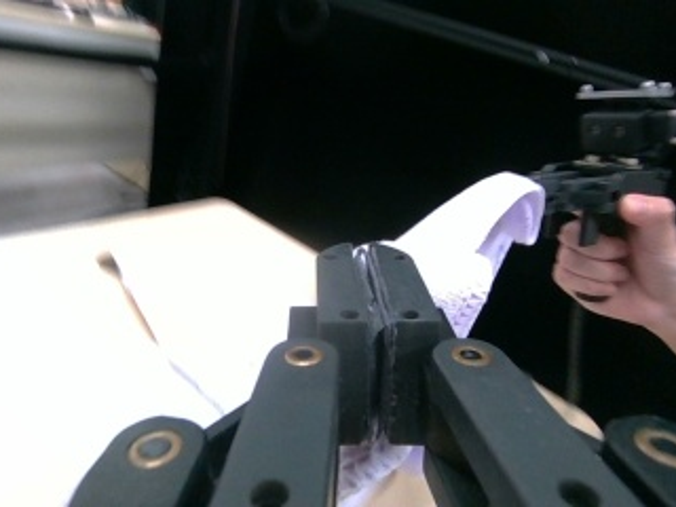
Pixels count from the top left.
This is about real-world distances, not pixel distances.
point <176, 408> to point <613, 336> straight line: 108.9cm
point <199, 117> camera distance: 151.9cm
camera-nearest of point <410, 176> and point <136, 89>: point <410, 176>
point <596, 229> observed depth: 38.0cm
farther item, point <613, 336> vs point <607, 117>: point <613, 336>
